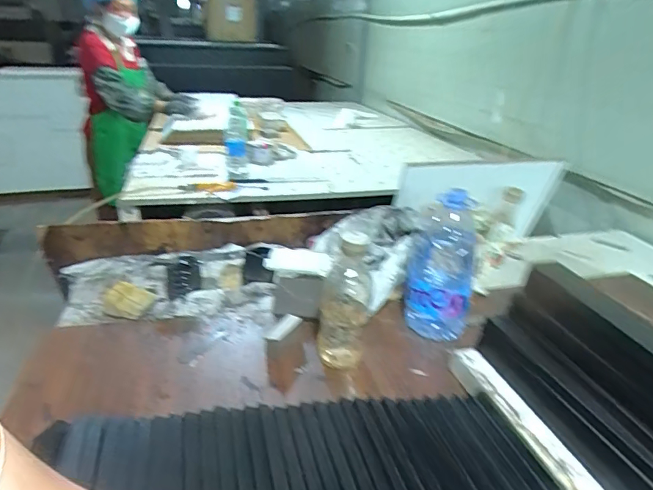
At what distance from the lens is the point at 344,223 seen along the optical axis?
919mm

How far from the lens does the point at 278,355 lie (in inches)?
26.79

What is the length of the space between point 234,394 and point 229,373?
0.148ft

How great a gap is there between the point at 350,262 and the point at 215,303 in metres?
0.327

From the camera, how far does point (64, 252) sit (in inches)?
36.32

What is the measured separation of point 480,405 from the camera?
1.853ft

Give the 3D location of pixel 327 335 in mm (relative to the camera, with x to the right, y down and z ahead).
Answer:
(2, 137, 676)

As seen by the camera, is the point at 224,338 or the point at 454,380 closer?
the point at 454,380

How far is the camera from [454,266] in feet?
2.320

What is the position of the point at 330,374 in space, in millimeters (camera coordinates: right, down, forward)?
(7, 196, 668)

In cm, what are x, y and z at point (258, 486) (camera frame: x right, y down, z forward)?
(-7.0, 24.6, 45.3)

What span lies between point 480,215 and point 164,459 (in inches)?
29.81

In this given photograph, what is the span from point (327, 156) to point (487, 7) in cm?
78.7

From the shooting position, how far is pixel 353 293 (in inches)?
24.73

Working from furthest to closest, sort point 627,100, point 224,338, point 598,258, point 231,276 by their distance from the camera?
point 627,100 > point 598,258 > point 231,276 > point 224,338

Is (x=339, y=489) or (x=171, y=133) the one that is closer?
(x=339, y=489)

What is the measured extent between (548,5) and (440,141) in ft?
2.611

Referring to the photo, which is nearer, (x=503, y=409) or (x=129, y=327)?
(x=503, y=409)

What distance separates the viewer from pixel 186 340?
721mm

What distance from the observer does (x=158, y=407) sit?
1.919 feet

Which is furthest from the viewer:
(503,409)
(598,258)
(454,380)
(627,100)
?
(627,100)

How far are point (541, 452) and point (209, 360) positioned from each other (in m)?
0.462

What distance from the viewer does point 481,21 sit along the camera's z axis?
136.6 centimetres
